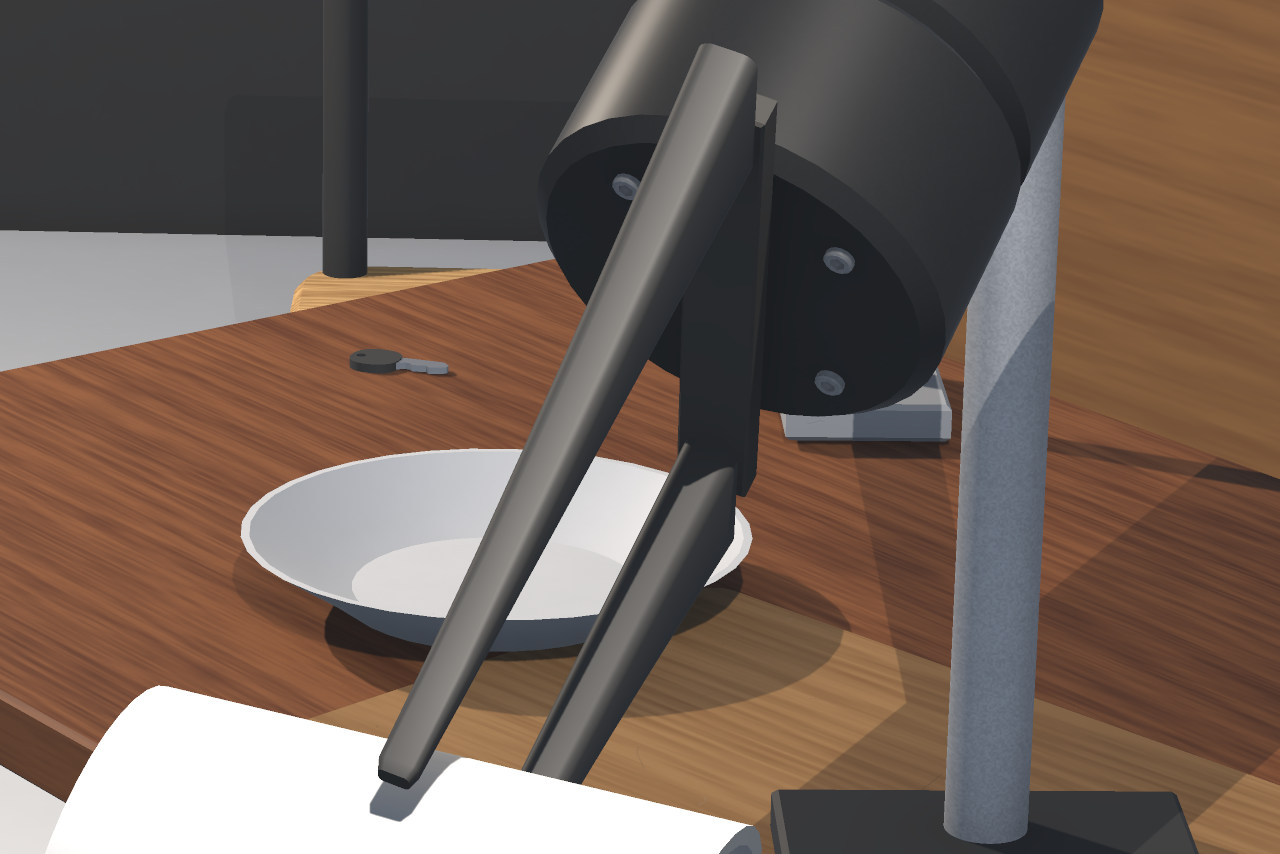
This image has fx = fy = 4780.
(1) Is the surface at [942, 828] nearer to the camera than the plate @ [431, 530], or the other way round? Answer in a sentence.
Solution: Comparing the plate @ [431, 530] and the surface at [942, 828], the smaller distance from the camera belongs to the surface at [942, 828].
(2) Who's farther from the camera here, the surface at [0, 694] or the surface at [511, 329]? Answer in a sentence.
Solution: Between the surface at [0, 694] and the surface at [511, 329], the more distant from the lens is the surface at [511, 329].
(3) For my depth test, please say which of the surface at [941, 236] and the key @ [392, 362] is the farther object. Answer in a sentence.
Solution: Of the surface at [941, 236] and the key @ [392, 362], the one farther from the camera is the key @ [392, 362].
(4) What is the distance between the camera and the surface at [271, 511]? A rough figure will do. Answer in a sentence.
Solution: The distance between the lens and the surface at [271, 511] is 1.7 m.
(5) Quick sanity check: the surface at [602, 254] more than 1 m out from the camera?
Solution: nope
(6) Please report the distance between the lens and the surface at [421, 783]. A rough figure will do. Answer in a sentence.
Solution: The camera is separated from the surface at [421, 783] by 0.7 m.
